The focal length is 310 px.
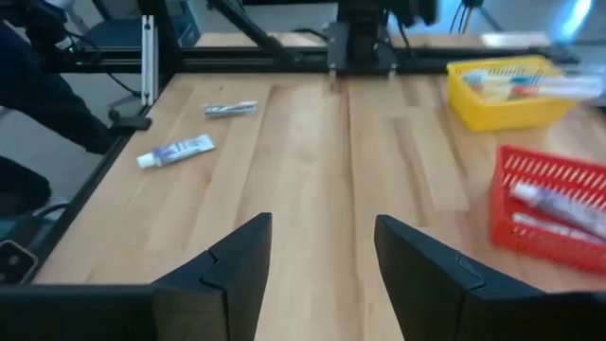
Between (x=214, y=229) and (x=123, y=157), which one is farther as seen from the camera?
(x=123, y=157)

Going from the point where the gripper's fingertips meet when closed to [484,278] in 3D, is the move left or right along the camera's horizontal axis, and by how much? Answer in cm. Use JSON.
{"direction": "right", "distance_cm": 2.7}

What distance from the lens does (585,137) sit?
0.430 m

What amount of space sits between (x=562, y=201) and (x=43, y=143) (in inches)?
79.48

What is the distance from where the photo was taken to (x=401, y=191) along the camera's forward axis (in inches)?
14.75

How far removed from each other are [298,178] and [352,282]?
5.83 inches

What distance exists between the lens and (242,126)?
473 millimetres

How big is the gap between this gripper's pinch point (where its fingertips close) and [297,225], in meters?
0.241

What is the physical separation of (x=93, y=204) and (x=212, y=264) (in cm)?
39.2

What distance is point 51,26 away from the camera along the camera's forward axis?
1.849 ft

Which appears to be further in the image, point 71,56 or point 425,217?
point 71,56

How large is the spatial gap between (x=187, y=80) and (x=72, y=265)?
14.59 inches

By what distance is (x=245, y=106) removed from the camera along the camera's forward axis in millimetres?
496

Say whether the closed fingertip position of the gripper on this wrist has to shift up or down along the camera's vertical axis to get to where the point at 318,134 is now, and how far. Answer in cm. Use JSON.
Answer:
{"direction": "up", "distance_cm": 7.3}

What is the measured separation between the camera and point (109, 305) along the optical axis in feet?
0.111

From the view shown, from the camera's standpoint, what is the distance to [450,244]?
323 millimetres

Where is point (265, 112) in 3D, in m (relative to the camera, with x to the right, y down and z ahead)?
(-0.056, -0.096, 0.497)

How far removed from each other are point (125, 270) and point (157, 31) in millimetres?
415

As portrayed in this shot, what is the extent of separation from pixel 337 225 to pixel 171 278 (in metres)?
0.294

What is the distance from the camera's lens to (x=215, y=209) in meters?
0.366

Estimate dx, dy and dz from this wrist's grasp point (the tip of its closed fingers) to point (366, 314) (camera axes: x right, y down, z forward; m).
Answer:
(0.050, 0.111, 0.170)

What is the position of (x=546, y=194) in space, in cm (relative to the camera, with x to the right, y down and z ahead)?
(27.4, 2.5, 33.8)

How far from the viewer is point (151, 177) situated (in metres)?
0.405

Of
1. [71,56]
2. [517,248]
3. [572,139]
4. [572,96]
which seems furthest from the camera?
[71,56]

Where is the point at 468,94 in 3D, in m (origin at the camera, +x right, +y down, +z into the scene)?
(0.236, -0.109, 0.429)

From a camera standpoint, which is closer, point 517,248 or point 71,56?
point 517,248

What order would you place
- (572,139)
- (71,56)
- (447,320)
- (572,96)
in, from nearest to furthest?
(447,320)
(572,96)
(572,139)
(71,56)
